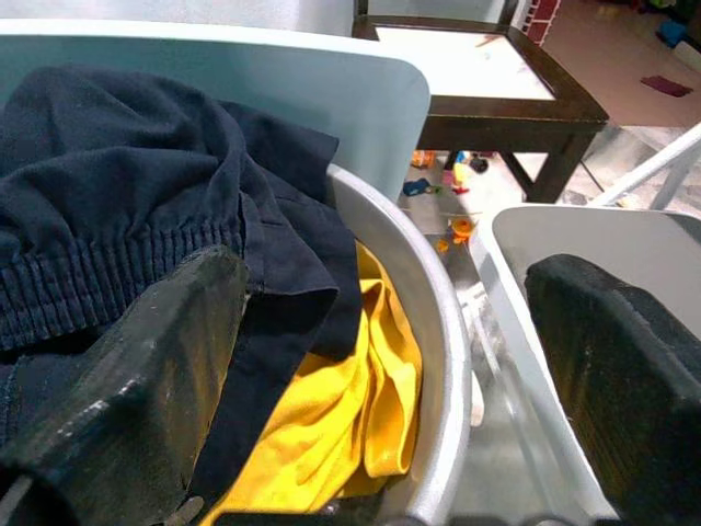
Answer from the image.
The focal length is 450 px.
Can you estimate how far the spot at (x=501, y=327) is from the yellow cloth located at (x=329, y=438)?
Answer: 12.0 inches
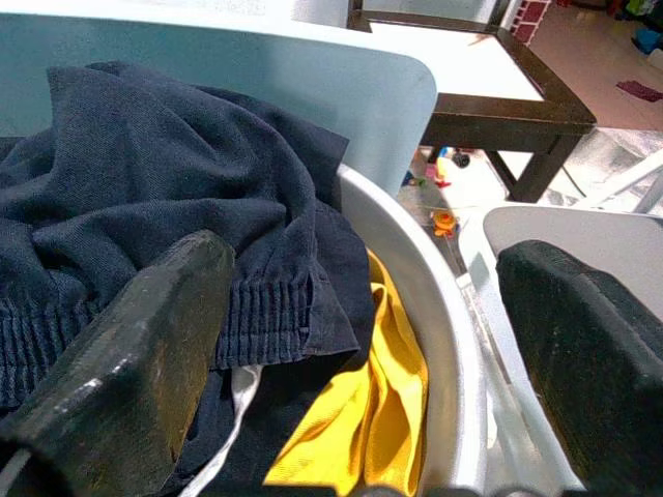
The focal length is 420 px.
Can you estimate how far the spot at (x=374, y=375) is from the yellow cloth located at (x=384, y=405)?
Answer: 0.7 inches
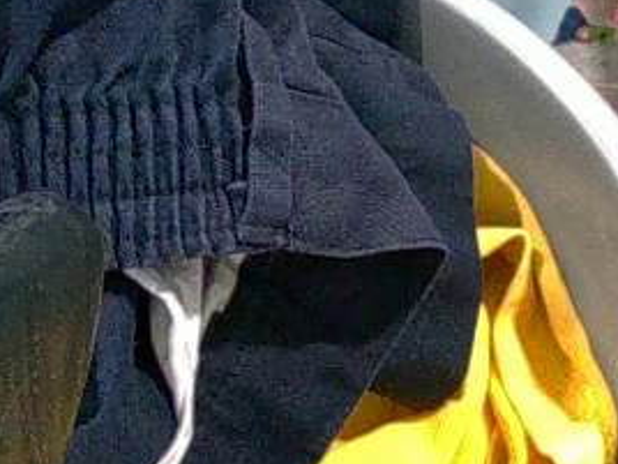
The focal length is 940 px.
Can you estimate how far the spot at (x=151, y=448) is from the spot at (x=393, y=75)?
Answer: 5.7 inches
